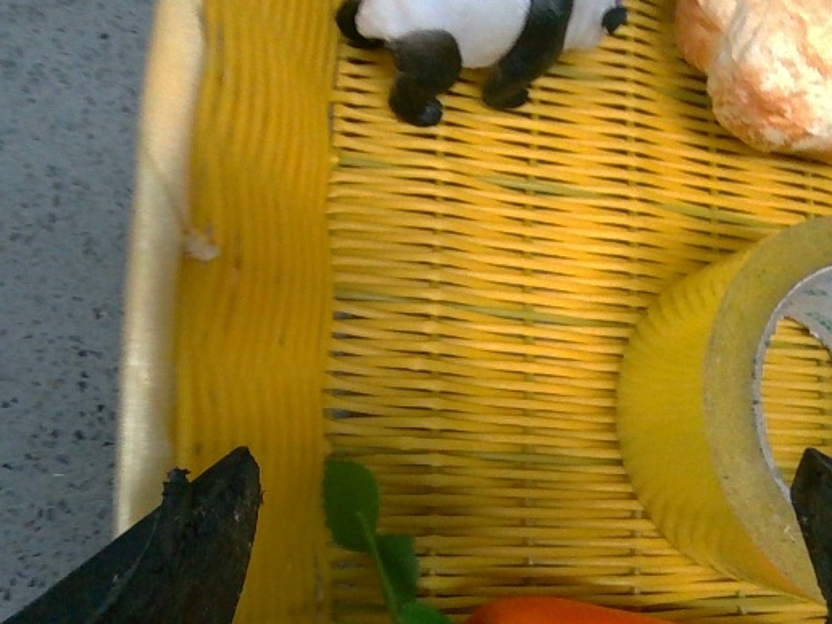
**Say how far the tool tip is from the basket at <366, 287>. No need to be exact.**
0.11 meters from the fingertips.

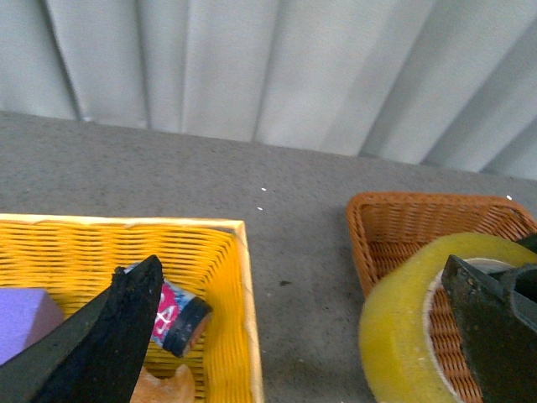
**Say how far the tool tip is from the basket at <68, 256>. No need to be exact.**
0.28 meters from the fingertips.

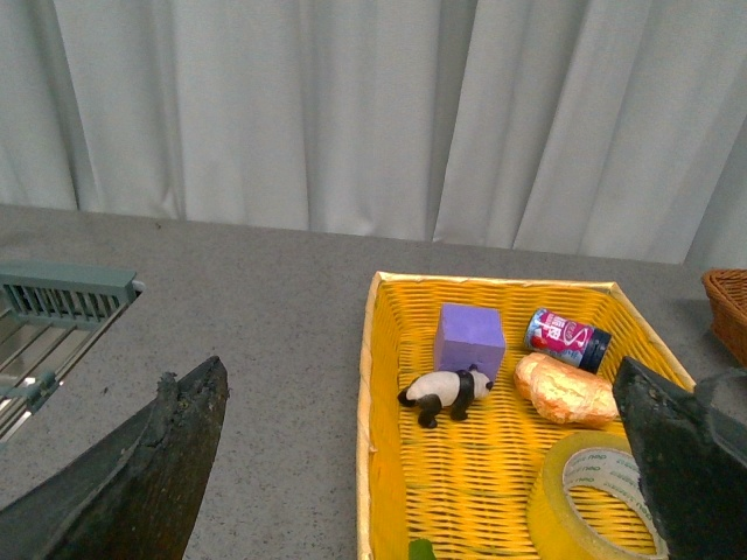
**Say how far the tool tip is from the tape at <595, 460>. No need to be exact.**
0.33 meters from the fingertips.

